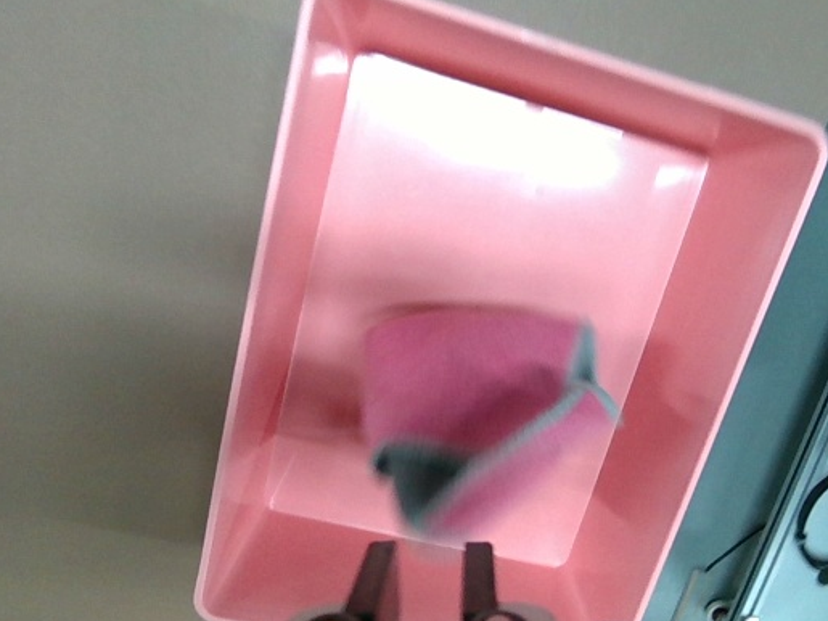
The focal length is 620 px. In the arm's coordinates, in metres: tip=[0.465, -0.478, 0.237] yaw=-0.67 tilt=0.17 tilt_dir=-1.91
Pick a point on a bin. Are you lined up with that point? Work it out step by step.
Bin: pixel (278, 362)
Spot straight below the gripper: (431, 357)
Error right in the image ≈ -0.088 m
Error up in the image ≈ -0.005 m
Image right, in the arm's axes = (cos(yaw), sin(yaw)) = (cos(-0.67), sin(-0.67)) = (0.784, -0.621)
Image up, in the arm's axes = (-sin(yaw), cos(yaw)) = (0.621, 0.784)
Move = error right × image right + error up × image up = -0.088 × (0.784, -0.621) + (-0.005) × (0.621, 0.784) = (-0.072, 0.051) m
Target = tip + move = (0.465, -0.478) + (-0.072, 0.051) = (0.393, -0.427) m
Length of the move = √((-0.072)² + 0.051²) = 0.088 m
Lined up (within 0.02 m)? 0.088 ≥ 0.02, so no
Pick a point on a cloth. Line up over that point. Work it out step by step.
Cloth: pixel (478, 401)
Spot straight below the gripper: (431, 357)
Error right in the image ≈ 0.025 m
Error up in the image ≈ -0.021 m
Image right, in the arm's axes = (cos(yaw), sin(yaw)) = (cos(-0.67), sin(-0.67)) = (0.784, -0.621)
Image up, in the arm's axes = (-sin(yaw), cos(yaw)) = (0.621, 0.784)
Move = error right × image right + error up × image up = 0.025 × (0.784, -0.621) + (-0.021) × (0.621, 0.784) = (0.007, -0.032) m
Target = tip + move = (0.465, -0.478) + (0.007, -0.032) = (0.472, -0.510) m
Length of the move = √(0.007² + (-0.032)²) = 0.033 m
Already lined up (within 0.02 m)? 0.033 ≥ 0.02, so no
